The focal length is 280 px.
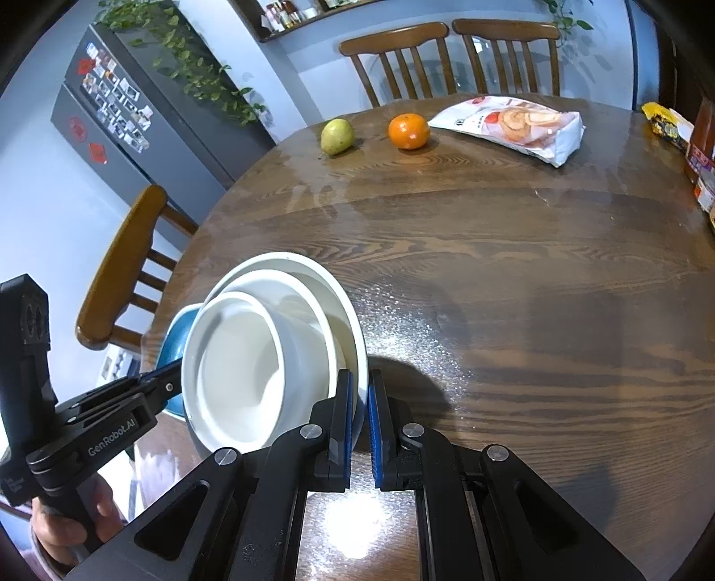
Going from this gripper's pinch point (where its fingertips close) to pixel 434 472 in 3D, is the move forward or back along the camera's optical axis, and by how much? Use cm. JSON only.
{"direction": "back", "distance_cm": 6.9}

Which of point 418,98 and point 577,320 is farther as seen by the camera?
point 418,98

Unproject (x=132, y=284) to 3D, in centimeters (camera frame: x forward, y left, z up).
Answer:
(44.6, 47.5, 4.7)

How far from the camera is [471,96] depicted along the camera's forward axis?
0.390 m

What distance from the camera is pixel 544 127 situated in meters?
0.211

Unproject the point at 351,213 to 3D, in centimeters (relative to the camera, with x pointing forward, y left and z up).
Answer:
(32.6, 0.5, 11.4)

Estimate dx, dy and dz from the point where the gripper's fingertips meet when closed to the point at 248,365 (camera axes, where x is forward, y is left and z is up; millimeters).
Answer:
(24, 64, 1)

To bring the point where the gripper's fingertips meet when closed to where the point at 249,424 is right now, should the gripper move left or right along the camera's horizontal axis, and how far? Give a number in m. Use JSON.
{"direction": "left", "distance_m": 0.060}

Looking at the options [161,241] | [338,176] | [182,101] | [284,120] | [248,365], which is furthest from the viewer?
[161,241]

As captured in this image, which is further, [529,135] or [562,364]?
[529,135]

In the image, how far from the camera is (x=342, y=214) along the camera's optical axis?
33.1cm

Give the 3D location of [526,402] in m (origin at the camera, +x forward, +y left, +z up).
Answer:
(0.164, -0.124, -0.070)

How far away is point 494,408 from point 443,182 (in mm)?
255

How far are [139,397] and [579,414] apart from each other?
0.278 meters

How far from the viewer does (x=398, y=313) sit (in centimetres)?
23.8

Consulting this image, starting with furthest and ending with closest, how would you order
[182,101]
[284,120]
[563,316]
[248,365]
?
[284,120] > [182,101] > [563,316] > [248,365]

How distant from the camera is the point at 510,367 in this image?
0.594ft

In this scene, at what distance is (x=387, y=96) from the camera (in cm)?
96.8

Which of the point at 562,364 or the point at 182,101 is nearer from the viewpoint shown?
the point at 562,364

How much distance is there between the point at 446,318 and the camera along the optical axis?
0.720 ft

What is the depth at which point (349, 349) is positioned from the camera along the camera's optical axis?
0.129 m

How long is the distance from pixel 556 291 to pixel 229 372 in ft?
0.835

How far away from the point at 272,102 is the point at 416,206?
48.71 inches

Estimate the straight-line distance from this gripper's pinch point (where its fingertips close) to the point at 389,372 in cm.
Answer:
9.3

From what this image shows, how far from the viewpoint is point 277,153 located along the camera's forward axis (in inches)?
20.90

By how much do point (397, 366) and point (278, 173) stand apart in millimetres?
432

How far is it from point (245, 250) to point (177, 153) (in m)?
0.973
